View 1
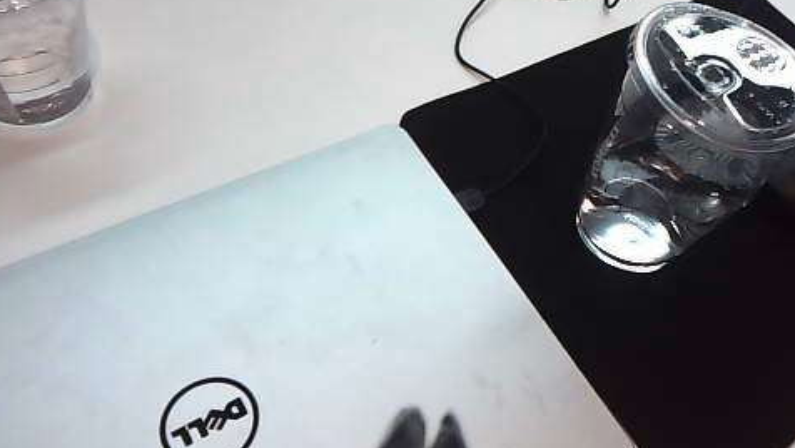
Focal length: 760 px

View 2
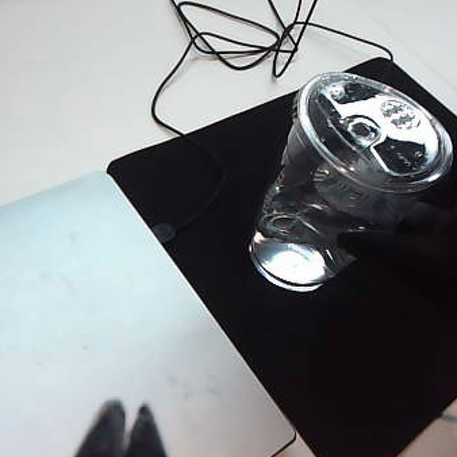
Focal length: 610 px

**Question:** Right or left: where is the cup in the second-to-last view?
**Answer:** right

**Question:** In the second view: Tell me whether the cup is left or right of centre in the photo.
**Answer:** right

